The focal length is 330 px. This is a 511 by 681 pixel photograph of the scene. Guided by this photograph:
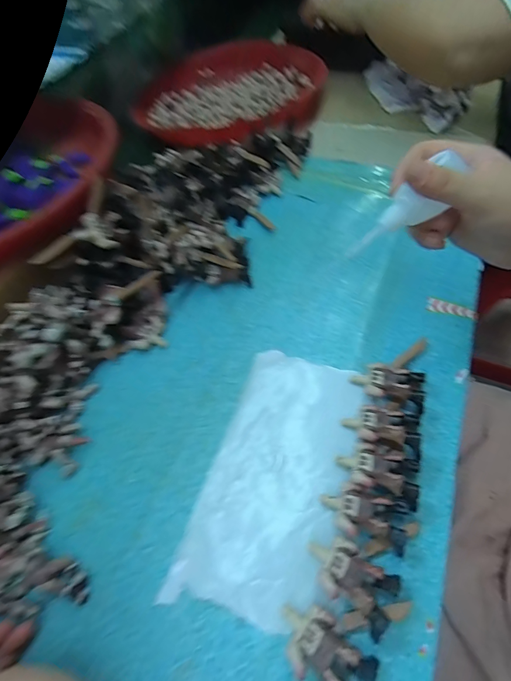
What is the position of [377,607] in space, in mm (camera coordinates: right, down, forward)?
(76, 166, 207)

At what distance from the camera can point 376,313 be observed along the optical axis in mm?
339

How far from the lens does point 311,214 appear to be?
1.369 ft

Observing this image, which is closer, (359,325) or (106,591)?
(106,591)

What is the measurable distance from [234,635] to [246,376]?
185mm

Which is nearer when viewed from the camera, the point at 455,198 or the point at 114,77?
the point at 455,198

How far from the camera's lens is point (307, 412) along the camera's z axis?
28.6 centimetres

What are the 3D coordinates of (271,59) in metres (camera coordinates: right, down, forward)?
(0.028, -0.484, 0.574)

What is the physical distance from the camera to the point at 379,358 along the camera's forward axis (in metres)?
0.313

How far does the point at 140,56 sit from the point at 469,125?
1155 mm

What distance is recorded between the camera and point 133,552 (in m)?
0.245

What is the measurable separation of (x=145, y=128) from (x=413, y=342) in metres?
0.494

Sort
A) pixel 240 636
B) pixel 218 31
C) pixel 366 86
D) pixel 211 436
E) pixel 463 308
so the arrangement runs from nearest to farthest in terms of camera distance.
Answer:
pixel 240 636 < pixel 211 436 < pixel 463 308 < pixel 366 86 < pixel 218 31

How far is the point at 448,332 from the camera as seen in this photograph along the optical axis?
0.320m

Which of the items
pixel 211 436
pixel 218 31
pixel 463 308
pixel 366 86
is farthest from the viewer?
pixel 218 31

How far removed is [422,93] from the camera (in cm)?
49.7

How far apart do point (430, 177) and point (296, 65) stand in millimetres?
491

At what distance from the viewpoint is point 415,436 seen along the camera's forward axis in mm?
251

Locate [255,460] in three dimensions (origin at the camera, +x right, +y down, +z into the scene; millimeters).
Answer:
(0, 98, 273)

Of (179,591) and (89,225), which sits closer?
(179,591)

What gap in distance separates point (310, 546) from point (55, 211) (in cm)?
37.7

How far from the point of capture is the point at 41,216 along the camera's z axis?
0.334 m

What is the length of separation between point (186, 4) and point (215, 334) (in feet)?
3.468
